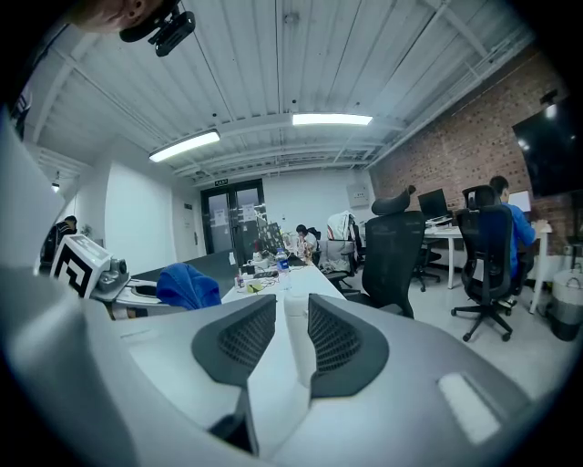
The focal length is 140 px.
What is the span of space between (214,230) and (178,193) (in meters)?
1.39

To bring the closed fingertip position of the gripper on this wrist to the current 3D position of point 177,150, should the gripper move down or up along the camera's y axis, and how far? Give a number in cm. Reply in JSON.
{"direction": "up", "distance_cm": 111.9}

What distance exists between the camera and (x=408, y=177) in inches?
84.64

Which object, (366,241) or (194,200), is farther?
(194,200)

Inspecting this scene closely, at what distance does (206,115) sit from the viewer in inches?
57.08

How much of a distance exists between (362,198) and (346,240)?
216.2 cm

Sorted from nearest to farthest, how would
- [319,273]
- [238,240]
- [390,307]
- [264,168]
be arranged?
[390,307]
[319,273]
[264,168]
[238,240]

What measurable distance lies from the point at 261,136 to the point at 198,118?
1.11 m

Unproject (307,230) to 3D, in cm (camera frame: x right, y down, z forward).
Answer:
(32.8, 5.7, 278.8)

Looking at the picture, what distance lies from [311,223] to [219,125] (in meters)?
2.80

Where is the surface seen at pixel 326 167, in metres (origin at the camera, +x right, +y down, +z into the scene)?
(0.948, -1.614, 3.490)

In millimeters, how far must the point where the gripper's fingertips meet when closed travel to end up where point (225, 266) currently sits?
743

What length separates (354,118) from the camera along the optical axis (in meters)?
1.52

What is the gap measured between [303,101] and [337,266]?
2.31 meters

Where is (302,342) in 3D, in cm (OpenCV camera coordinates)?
(1.9, 18.6, 18.5)

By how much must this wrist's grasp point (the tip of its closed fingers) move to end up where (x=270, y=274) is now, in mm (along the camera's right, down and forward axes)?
(-151, 294, 888)

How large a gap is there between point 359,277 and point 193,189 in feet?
14.36

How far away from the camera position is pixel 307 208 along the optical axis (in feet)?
11.35

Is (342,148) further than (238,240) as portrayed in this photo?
No

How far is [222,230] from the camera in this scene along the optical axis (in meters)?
3.58

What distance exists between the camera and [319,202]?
3.46 metres

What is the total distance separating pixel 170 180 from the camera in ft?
7.49

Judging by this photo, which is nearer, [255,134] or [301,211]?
[255,134]

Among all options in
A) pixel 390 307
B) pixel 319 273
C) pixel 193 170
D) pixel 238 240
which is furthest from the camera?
pixel 238 240

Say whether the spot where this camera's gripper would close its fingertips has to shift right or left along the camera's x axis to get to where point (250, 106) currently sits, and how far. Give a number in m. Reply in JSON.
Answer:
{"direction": "left", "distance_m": 0.565}

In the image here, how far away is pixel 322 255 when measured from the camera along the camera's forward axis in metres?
1.97

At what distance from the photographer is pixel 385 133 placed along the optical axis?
2.27m
